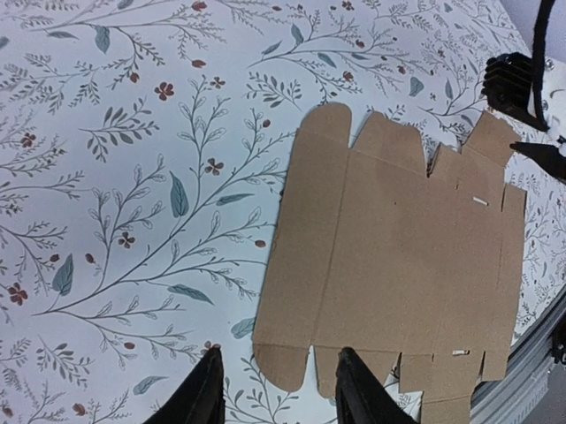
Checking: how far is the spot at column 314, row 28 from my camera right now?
10.9 inches

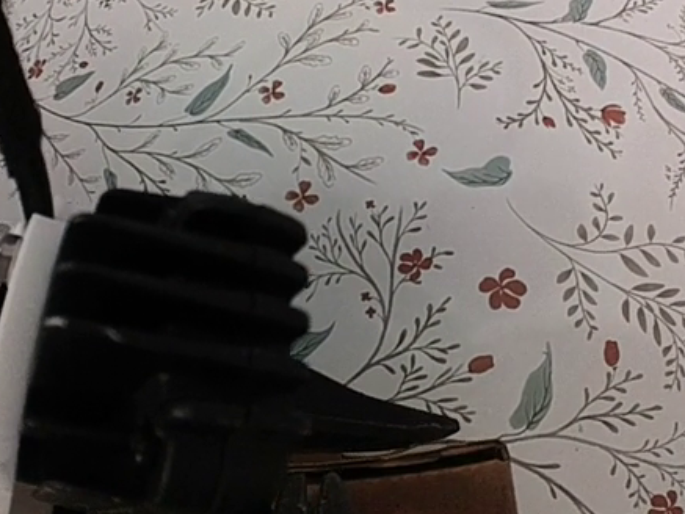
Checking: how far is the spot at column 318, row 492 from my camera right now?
3.8 inches

